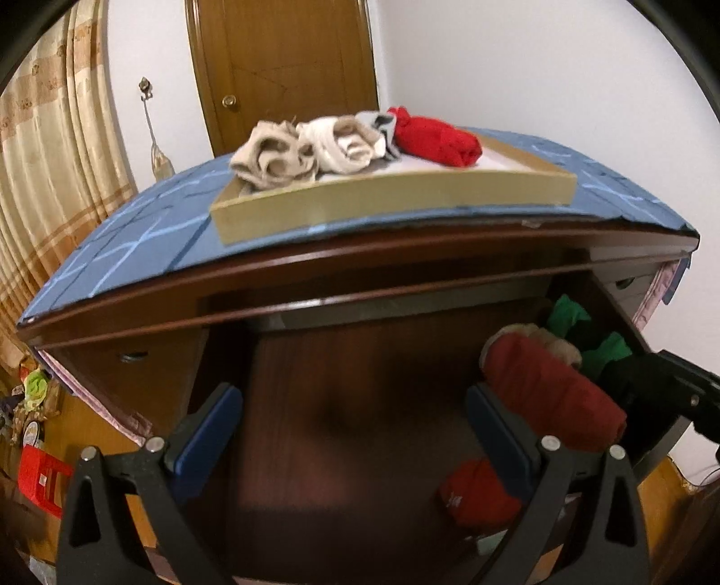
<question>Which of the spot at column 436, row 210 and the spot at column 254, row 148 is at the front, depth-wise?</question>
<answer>the spot at column 436, row 210</answer>
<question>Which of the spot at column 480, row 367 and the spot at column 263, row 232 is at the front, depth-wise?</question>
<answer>the spot at column 263, row 232</answer>
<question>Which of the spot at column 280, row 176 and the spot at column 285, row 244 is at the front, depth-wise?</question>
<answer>the spot at column 285, row 244</answer>
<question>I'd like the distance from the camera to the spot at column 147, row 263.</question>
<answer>17.9 centimetres</answer>
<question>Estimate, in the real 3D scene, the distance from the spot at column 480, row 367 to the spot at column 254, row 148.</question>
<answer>29.5 centimetres</answer>
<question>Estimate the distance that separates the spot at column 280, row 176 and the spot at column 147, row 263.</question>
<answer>14.2 centimetres</answer>
